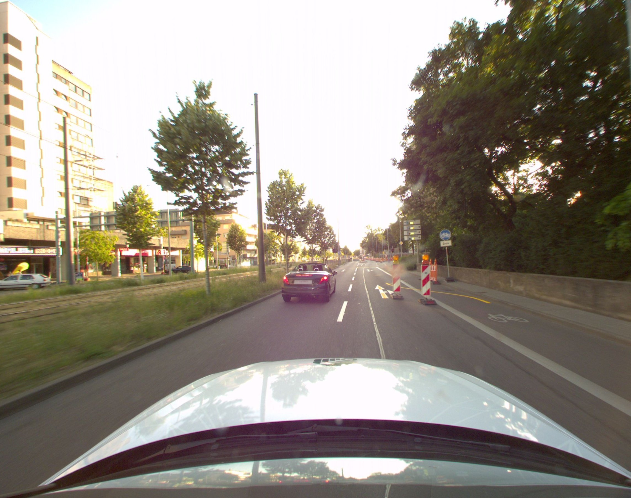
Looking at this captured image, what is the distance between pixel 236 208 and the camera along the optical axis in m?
8.97

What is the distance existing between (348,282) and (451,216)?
26.2 feet

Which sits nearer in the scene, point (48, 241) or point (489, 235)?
point (489, 235)

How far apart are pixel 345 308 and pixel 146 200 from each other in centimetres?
1969

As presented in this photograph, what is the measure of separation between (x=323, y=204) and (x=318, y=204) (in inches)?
28.7

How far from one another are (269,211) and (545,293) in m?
15.5

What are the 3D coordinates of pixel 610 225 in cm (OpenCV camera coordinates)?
(788, -63, 671)

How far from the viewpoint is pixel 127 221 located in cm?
1976

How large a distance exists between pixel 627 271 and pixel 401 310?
6.18 metres

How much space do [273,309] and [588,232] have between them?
32.2 ft

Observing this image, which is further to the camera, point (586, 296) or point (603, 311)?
point (586, 296)

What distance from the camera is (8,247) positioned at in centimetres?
3074

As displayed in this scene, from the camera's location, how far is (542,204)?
882 centimetres

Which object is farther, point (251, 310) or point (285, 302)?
point (285, 302)

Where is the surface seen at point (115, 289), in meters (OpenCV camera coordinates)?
(-11.69, 2.37, 16.38)

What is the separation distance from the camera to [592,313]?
581 cm

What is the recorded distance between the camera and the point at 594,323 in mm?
5103

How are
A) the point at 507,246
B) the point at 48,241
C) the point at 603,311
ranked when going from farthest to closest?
the point at 48,241, the point at 507,246, the point at 603,311

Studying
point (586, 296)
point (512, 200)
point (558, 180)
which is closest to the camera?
point (586, 296)

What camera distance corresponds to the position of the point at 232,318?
696cm

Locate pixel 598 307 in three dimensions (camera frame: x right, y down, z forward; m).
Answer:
(6.52, 1.33, 5.75)

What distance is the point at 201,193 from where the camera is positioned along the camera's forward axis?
8798 mm

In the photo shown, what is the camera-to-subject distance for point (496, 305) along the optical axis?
7.90 metres
